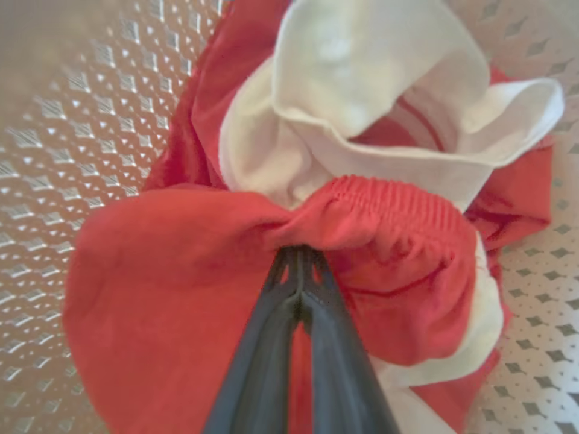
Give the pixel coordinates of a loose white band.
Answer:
(385, 90)

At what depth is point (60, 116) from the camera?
0.099 metres

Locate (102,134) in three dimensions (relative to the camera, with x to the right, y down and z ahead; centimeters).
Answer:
(-7.1, -3.2, 11.6)

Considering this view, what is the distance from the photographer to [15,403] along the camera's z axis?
0.394 feet

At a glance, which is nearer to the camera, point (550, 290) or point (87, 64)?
point (87, 64)

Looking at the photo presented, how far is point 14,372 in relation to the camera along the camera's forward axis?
123 millimetres

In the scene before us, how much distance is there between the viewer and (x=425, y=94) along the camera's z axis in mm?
105

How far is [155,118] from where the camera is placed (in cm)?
13.2

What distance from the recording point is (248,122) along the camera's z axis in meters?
0.097

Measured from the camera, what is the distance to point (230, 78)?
126 millimetres

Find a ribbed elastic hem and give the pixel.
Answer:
(391,202)

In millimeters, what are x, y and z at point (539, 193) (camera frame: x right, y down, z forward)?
(114, -11, 125)

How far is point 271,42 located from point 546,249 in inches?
6.37

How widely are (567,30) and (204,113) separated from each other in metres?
0.145

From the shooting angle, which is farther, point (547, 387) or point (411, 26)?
point (547, 387)

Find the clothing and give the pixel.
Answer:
(167, 301)

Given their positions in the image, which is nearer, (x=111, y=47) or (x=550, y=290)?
(x=111, y=47)

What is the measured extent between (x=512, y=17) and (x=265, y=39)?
0.324 ft

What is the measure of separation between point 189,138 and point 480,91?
12.3 cm

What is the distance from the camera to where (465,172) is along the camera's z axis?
97 millimetres
